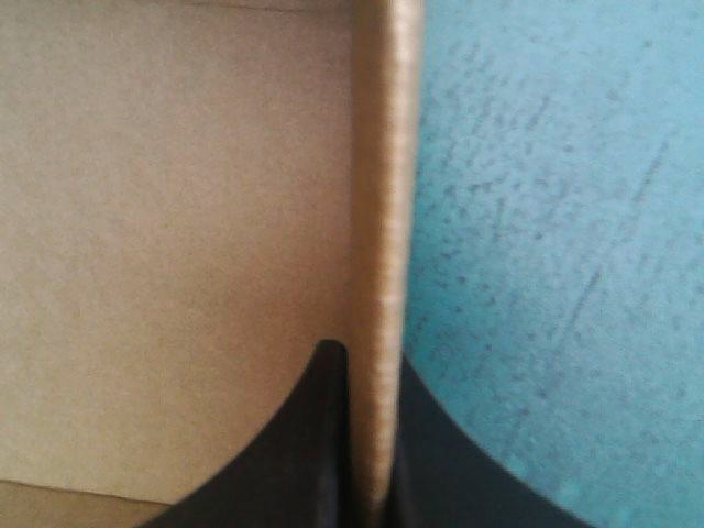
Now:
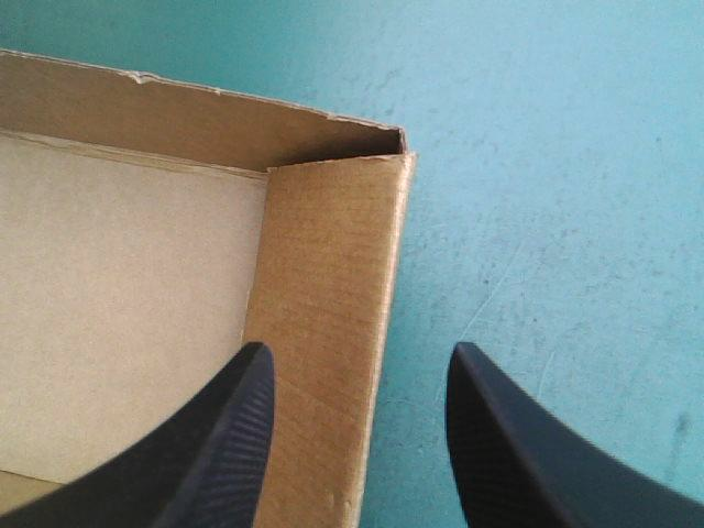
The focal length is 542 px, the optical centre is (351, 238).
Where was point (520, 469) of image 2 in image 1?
on the gripper
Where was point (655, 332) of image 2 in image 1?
out of view
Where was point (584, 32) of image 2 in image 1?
out of view
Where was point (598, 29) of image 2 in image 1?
out of view
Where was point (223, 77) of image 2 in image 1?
out of view
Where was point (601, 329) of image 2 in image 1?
out of view
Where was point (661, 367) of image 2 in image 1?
out of view
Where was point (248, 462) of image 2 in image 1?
on the gripper
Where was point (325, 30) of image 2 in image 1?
out of view
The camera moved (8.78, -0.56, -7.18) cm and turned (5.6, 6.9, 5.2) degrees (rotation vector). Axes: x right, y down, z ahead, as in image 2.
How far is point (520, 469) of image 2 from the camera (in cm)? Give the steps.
Same point in image 1: it moves with the camera, so can't triangulate
Estimated depth ≈ 7.4 cm
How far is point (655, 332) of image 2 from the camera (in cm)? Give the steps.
Same point in image 1: out of view, so can't triangulate
Estimated depth ≈ 28.3 cm
